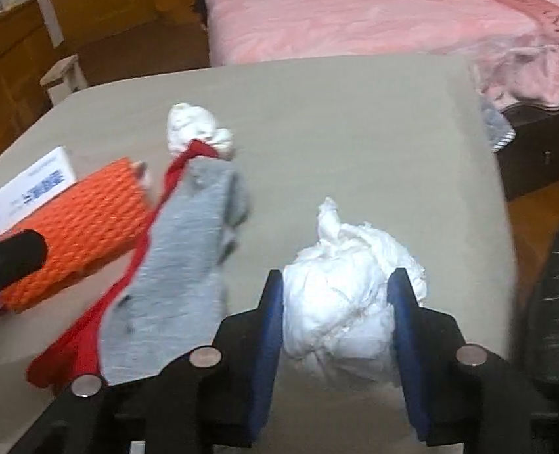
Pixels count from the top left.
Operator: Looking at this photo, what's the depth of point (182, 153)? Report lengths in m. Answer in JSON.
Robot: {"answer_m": 0.277}
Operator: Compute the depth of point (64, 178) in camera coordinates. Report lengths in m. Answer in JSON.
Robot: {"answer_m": 0.264}
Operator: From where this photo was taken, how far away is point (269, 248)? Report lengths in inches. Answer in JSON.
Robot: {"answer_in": 9.7}
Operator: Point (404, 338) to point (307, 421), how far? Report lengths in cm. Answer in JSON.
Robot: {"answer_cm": 9.4}
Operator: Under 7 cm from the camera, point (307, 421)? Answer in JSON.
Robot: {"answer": false}
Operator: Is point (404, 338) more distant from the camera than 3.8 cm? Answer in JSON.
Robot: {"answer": true}
